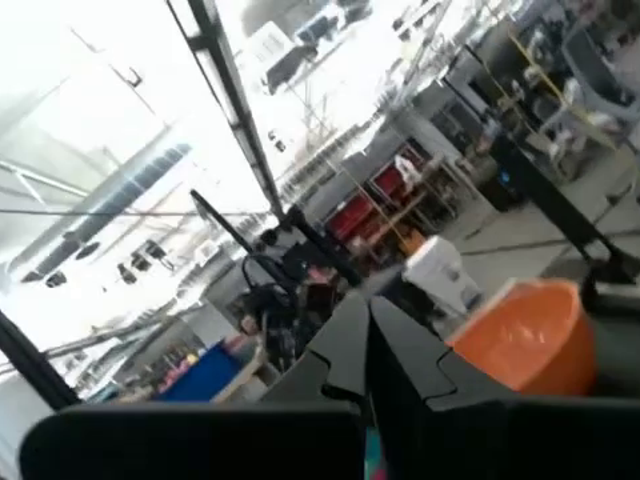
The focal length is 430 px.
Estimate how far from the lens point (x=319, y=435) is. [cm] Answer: 3.4
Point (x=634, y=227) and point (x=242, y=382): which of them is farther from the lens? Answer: point (x=634, y=227)
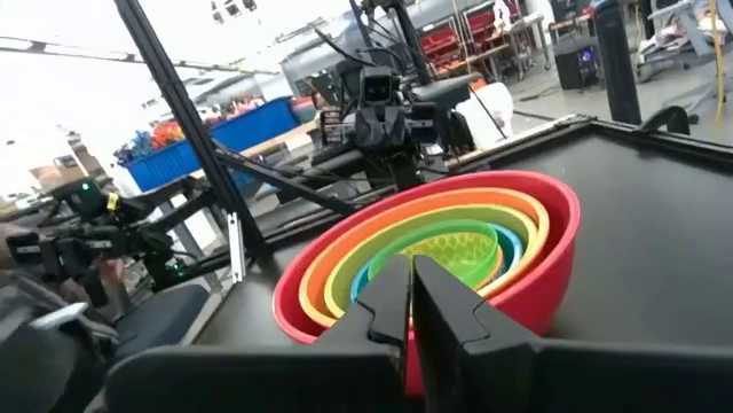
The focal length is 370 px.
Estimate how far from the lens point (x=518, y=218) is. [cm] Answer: 30.9
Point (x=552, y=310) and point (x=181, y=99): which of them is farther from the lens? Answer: point (x=181, y=99)
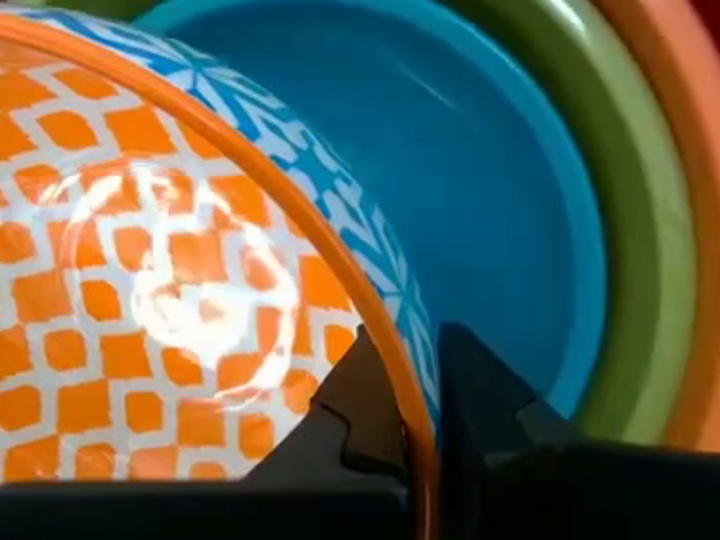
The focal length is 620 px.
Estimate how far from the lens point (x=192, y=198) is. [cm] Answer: 13.2
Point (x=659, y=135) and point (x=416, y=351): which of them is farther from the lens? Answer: point (x=659, y=135)
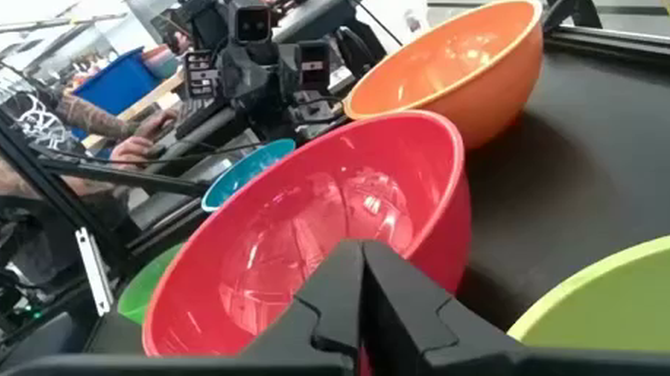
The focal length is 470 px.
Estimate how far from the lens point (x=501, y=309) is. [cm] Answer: 32.1
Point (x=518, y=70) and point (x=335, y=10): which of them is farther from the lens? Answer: point (x=335, y=10)
